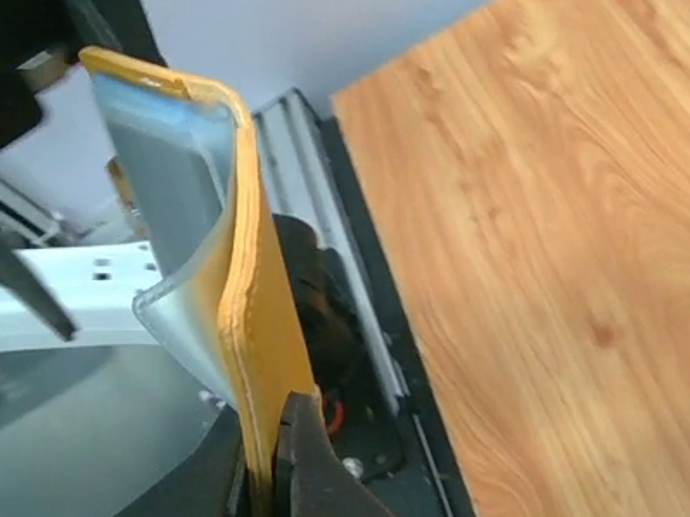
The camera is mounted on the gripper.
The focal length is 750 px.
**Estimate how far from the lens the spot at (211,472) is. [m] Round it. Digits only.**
0.10

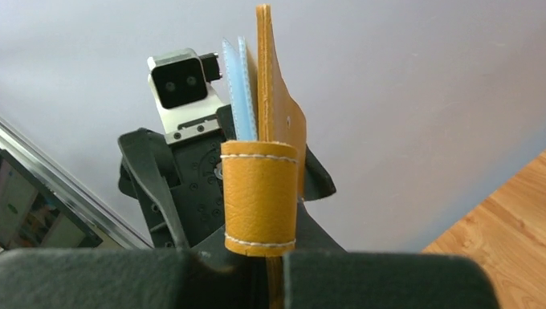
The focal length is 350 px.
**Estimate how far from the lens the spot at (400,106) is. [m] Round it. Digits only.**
0.67

